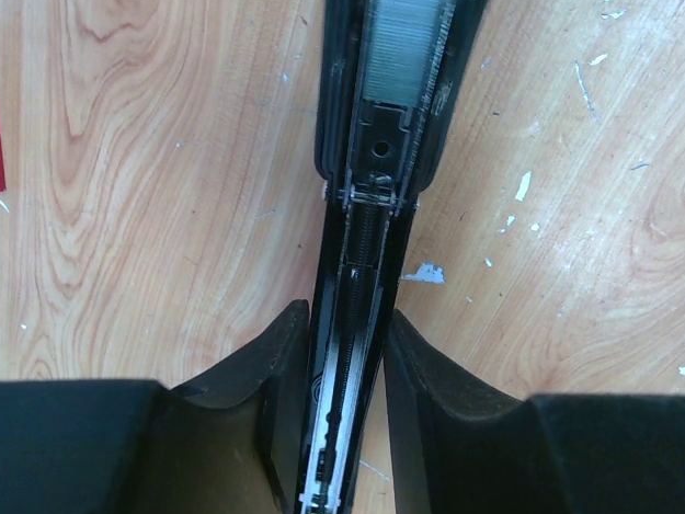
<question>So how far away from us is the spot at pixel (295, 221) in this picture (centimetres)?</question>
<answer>15.6</answer>
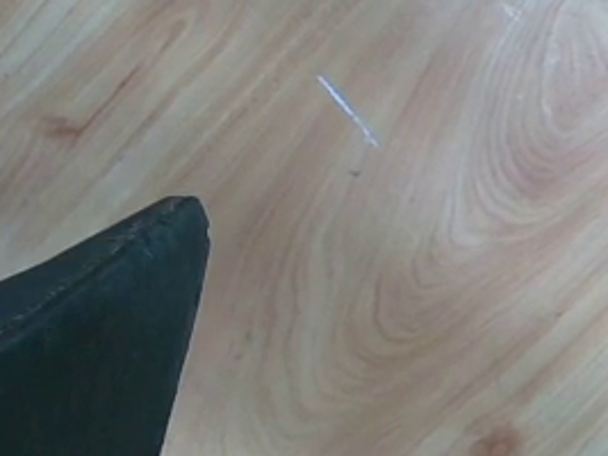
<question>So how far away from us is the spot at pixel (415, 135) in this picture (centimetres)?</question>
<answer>22.3</answer>
